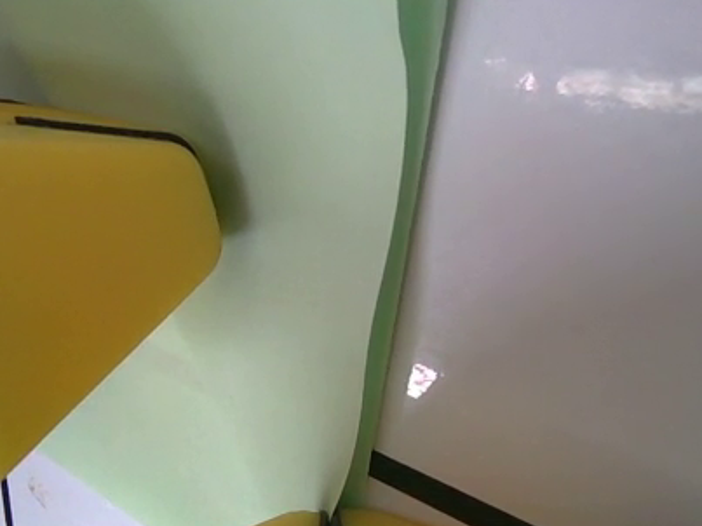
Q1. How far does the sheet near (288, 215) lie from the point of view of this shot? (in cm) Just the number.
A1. 9

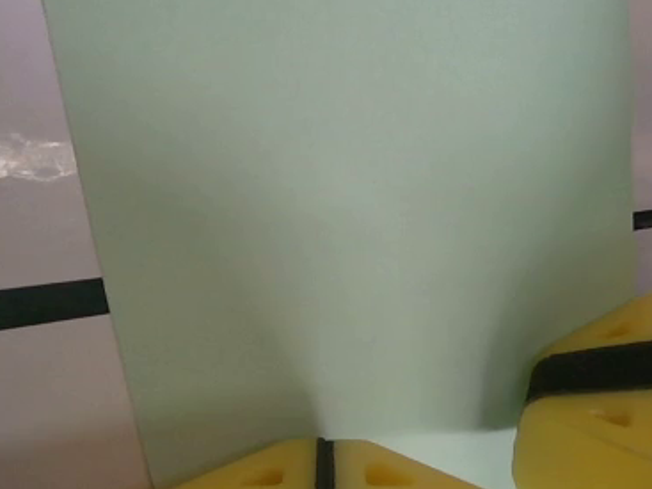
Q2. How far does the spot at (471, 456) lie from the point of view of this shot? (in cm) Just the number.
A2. 12

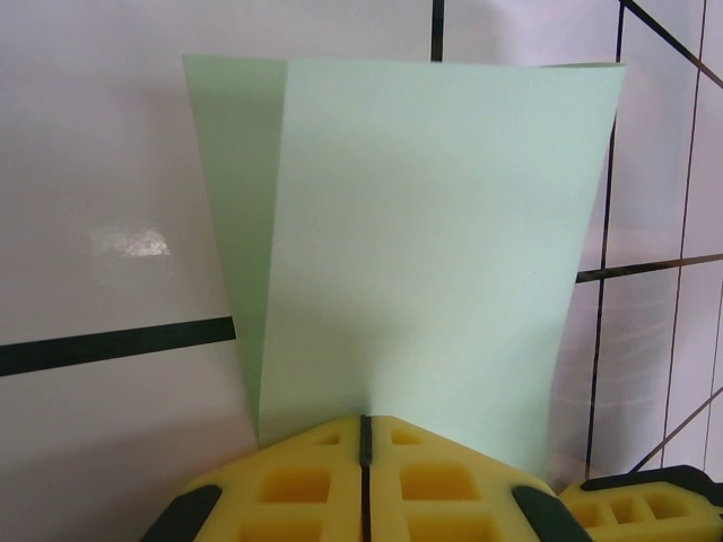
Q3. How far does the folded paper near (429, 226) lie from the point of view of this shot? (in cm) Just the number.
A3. 9

